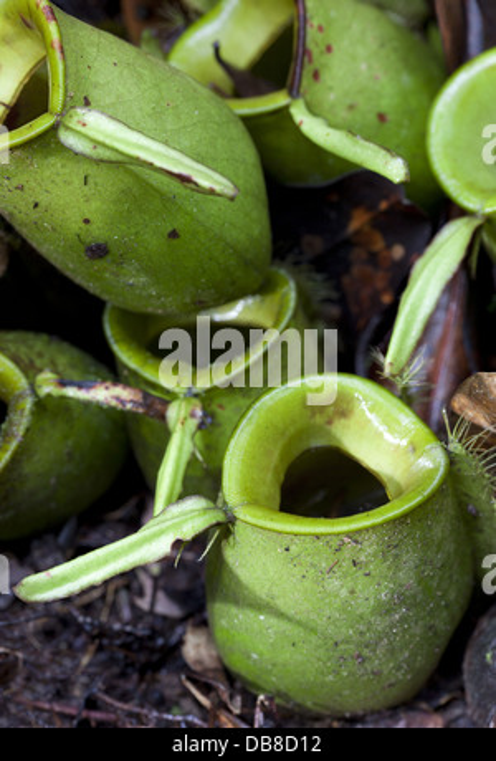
Before I pick it up, is the pitcher mouth at pixel <343, 430> wider than 2 cm? Answer yes or no. -> Yes
Longest side of the leaf at pixel <124, 551> — how long? I need it in cm. -> 3.4
Tell me how far it is between the leaf at pixel <124, 551> and the pitcher mouth at pixel <343, 430>. I need it in cm. -> 4.6
What's the depth to the pitcher mouth at pixel <343, 430>? I need it in cm. -> 20.9
